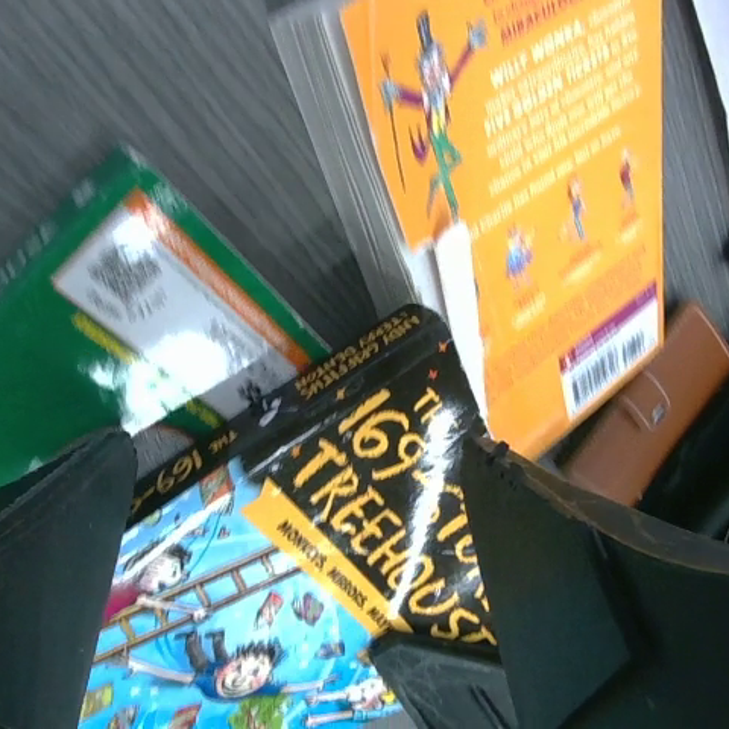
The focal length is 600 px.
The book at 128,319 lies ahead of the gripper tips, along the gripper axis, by 16 mm.
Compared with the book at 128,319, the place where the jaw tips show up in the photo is lower.
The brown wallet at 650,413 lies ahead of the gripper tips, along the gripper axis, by 86 mm.
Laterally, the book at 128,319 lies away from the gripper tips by 39 mm left.
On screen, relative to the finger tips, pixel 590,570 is lower.
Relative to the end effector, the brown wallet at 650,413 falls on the right.
